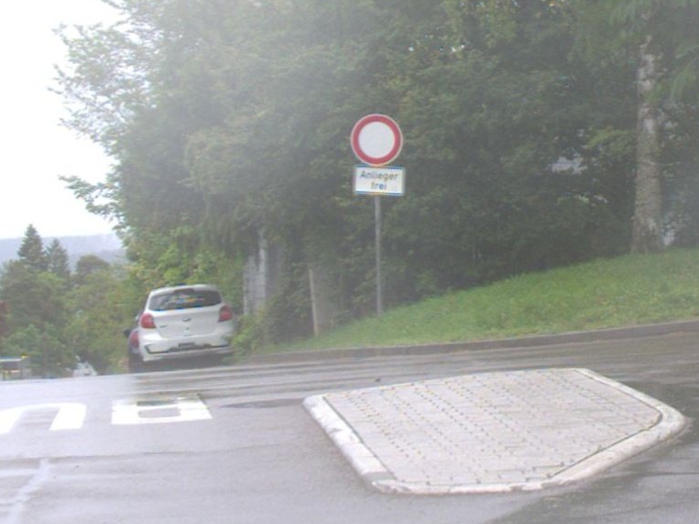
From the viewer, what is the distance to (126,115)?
210 feet

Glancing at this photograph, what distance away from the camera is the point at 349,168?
1569 inches

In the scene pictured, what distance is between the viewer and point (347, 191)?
40.4 metres

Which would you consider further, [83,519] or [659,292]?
[659,292]

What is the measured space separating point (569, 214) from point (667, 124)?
3.28m

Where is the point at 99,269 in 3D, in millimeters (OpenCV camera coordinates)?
(-2870, 85, 36156)

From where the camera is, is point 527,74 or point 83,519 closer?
point 83,519

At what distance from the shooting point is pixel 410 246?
1554 inches

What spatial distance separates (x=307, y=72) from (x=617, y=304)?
1045 centimetres

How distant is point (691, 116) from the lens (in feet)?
128

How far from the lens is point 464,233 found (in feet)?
129

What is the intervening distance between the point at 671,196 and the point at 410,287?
412 cm

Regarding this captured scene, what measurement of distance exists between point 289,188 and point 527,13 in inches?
225

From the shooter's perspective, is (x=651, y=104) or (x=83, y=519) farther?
(x=651, y=104)

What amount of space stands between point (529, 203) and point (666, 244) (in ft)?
12.9

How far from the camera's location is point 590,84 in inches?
1634

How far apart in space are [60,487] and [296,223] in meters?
30.7

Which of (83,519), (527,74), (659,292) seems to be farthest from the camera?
(527,74)

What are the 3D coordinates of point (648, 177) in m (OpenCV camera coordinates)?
(3.88, -1.09, 40.71)

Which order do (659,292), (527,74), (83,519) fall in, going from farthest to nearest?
(527,74), (659,292), (83,519)

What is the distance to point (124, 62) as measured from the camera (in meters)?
63.9

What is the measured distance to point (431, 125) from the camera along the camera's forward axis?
36.2 meters

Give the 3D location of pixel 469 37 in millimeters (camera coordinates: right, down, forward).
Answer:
(1517, -2833, 39696)
